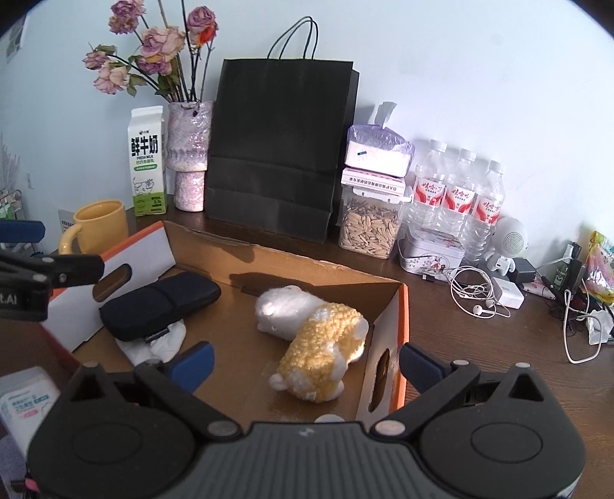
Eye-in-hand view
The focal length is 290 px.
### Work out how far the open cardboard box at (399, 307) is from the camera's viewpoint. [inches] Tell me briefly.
The depth is 10.5in.

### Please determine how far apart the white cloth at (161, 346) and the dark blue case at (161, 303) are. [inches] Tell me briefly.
Close to 1.8in.

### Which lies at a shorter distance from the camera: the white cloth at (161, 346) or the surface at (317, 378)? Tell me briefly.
That would be the surface at (317, 378).

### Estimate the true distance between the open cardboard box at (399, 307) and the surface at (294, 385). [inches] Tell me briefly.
Roughly 4.9in.

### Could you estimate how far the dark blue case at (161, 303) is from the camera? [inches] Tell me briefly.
Approximately 10.5in.

